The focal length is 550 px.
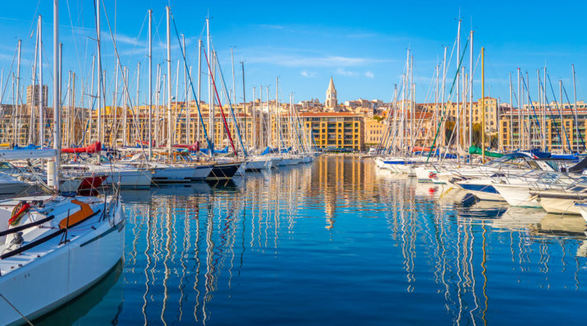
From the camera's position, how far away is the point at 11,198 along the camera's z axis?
10.4 m

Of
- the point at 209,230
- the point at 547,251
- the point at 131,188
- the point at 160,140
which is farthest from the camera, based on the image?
the point at 160,140

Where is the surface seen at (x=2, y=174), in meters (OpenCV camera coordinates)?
(-12.58, 0.48, 23.53)

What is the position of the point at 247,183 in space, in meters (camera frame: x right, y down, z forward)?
(-2.96, 1.30, 35.49)

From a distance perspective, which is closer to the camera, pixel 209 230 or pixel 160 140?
pixel 209 230

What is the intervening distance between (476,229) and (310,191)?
1457cm

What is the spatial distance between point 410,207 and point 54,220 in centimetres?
1609

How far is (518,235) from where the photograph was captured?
50.3 ft

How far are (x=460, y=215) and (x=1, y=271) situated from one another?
53.4 feet

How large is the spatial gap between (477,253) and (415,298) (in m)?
4.38

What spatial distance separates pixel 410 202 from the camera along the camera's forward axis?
24.5 metres

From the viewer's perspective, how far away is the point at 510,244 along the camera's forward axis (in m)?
14.0

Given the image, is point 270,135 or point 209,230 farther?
point 270,135

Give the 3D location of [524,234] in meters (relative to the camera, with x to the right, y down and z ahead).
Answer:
(6.48, 2.00, 15.62)

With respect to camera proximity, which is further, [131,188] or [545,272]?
[131,188]

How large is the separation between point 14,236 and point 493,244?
10907 mm

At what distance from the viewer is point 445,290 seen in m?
9.58

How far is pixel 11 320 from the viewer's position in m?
6.62

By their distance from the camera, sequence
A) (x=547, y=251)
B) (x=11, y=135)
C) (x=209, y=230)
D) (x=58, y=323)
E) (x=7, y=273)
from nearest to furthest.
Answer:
(x=7, y=273) → (x=58, y=323) → (x=547, y=251) → (x=209, y=230) → (x=11, y=135)

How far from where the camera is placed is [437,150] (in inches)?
1719

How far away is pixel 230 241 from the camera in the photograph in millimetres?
14345

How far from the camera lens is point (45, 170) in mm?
27714

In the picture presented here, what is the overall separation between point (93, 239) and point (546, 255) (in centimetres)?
980
